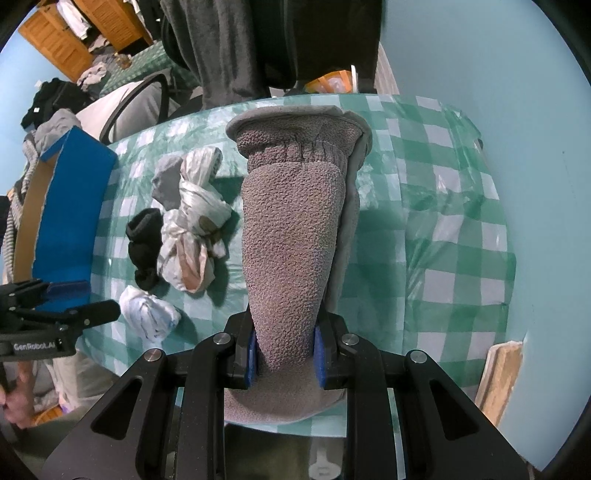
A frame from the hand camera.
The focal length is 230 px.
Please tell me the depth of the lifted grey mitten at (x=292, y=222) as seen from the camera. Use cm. 9.1 centimetres
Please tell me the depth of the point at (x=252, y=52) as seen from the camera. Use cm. 37.7 centimetres
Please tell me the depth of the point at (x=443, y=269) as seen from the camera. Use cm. 17.7 centimetres
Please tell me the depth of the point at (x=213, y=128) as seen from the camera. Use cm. 26.5 centimetres
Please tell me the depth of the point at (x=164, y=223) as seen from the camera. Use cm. 21.7 centimetres
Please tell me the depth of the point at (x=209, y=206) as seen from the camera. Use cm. 20.4 centimetres
